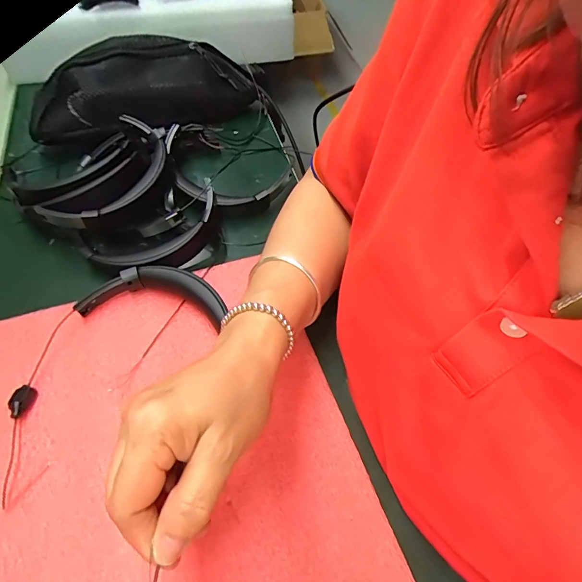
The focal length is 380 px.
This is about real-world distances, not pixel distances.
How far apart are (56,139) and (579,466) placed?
1.738 ft

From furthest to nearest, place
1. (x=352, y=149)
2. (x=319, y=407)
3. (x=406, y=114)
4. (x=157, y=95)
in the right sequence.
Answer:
(x=157, y=95) > (x=319, y=407) > (x=352, y=149) > (x=406, y=114)

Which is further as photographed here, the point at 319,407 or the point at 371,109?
the point at 319,407

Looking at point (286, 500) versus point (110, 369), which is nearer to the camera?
point (286, 500)

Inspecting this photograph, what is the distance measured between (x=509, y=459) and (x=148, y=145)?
1.388 ft

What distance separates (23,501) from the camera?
10.32 inches

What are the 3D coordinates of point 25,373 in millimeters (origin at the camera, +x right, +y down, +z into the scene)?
(-217, 67, 312)

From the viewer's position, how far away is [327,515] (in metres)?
0.265

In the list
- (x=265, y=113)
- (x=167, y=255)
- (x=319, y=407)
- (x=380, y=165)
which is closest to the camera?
(x=380, y=165)

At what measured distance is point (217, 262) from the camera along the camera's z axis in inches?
15.46

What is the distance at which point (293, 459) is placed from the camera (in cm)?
28.6

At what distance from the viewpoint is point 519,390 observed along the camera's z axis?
180 millimetres

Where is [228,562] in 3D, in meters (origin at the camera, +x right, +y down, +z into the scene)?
(-0.040, 0.176, 0.249)

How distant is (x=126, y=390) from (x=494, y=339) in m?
0.267

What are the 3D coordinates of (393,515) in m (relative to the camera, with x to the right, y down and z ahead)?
(0.072, 0.158, 0.269)

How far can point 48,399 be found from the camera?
30.0cm

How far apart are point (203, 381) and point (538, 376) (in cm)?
15.9

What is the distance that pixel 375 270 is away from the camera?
24.2 centimetres

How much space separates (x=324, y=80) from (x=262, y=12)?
1.738 metres

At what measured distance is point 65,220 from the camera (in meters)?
0.344

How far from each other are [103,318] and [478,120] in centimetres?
31.7

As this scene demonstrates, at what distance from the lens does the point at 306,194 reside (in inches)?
13.10

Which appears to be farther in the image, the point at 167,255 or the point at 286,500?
the point at 167,255
